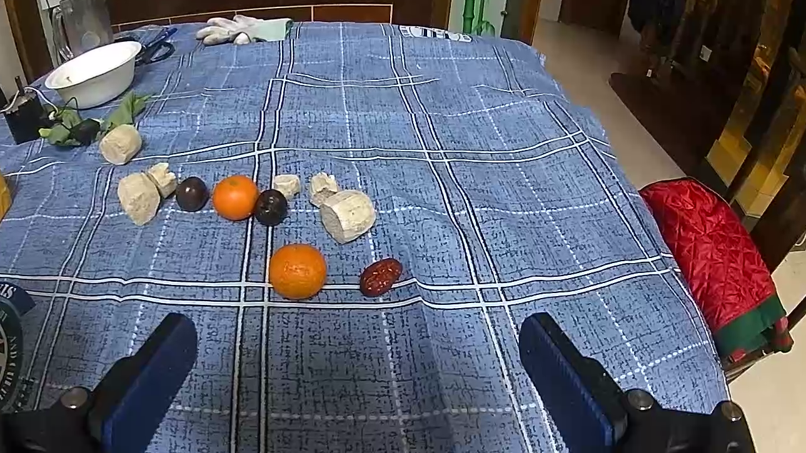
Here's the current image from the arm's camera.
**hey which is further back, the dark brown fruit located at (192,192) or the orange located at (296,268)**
dark brown fruit

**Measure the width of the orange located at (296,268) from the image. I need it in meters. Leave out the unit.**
0.033

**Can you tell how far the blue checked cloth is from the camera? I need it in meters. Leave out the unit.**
0.165

